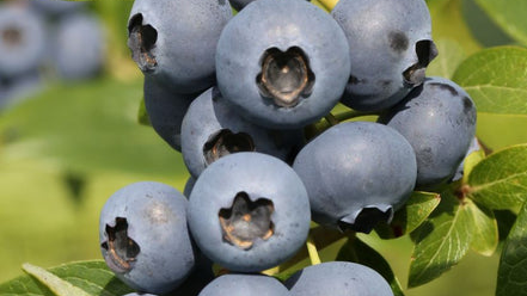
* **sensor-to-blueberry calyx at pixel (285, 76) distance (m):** 0.171
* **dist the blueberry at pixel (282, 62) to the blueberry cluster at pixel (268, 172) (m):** 0.014
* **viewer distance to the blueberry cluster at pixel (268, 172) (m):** 0.166
